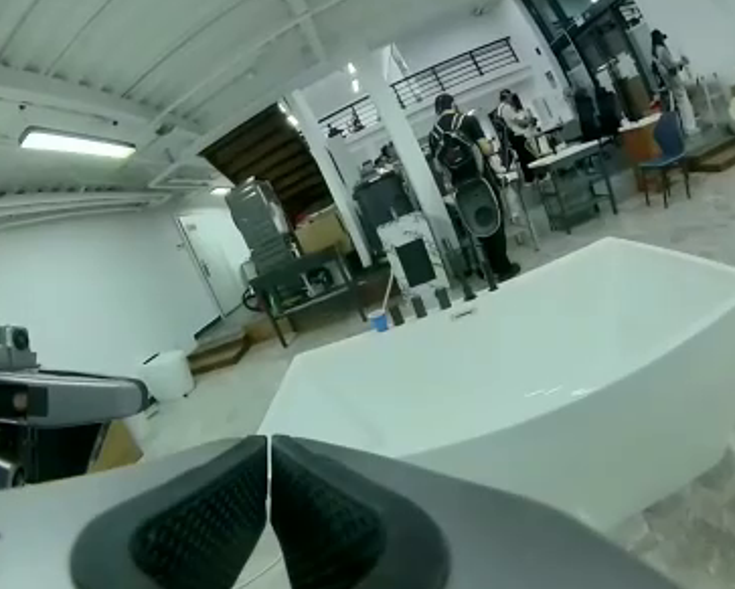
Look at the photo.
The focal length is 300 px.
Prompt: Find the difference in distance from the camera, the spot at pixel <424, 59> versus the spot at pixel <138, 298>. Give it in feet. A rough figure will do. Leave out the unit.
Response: 5

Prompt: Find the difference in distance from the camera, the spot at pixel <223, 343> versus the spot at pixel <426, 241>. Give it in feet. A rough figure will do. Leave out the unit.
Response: 2

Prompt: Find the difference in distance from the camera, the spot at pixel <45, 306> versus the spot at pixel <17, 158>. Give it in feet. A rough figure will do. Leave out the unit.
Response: 2

